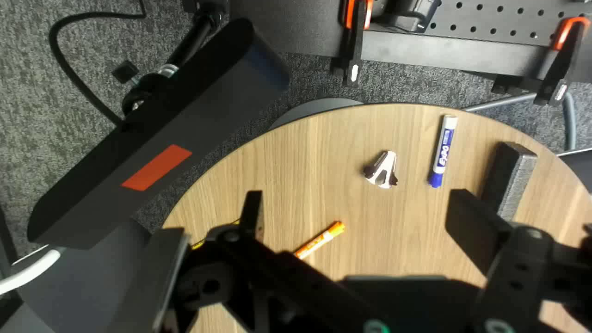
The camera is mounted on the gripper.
[request] Distance, the point at x=104, y=100 to the point at x=355, y=168 (cm)?
[reply] About 104.6 centimetres
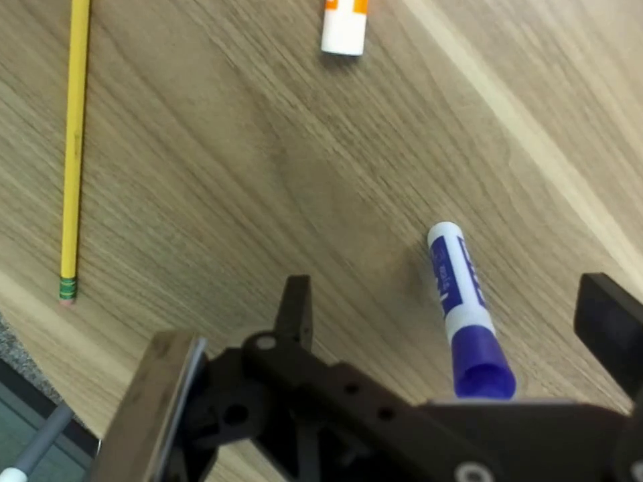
[request] Distance, the point at x=19, y=78 to the point at x=334, y=432 (cm)?
[reply] About 25.0 centimetres
